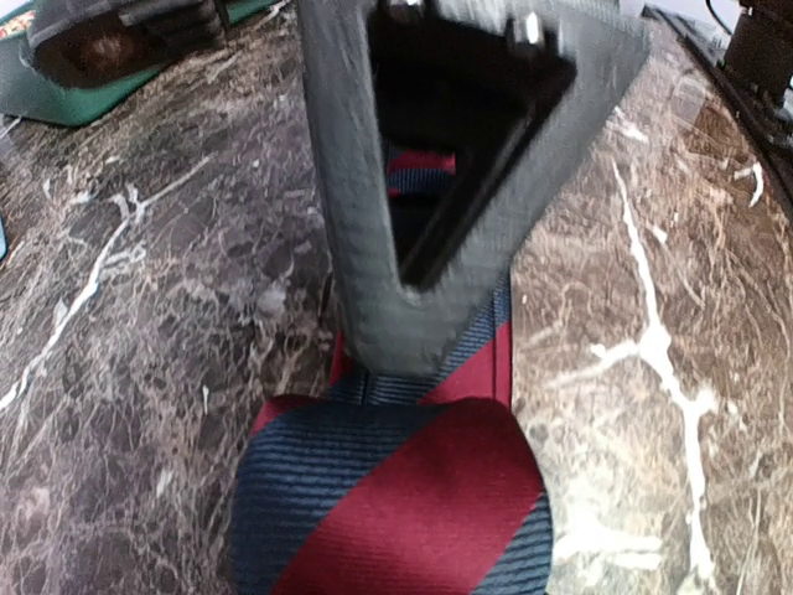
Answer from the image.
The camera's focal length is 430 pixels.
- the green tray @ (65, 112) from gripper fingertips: 12 inches
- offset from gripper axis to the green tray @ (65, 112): left by 9 inches; up by 5 inches
